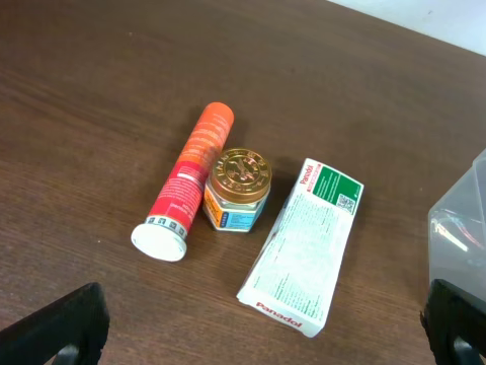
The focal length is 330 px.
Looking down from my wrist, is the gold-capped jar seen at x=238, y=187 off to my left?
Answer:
yes
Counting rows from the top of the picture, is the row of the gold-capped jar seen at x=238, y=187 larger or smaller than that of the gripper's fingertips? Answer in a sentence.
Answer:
The row number is smaller for the gold-capped jar seen at x=238, y=187.
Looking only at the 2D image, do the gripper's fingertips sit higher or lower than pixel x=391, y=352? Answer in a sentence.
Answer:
In the 2D image, the gripper's fingertips appear higher than pixel x=391, y=352.
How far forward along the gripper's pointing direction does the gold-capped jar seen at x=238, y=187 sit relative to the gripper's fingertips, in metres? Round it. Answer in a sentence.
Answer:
I'd say 0.11 m.
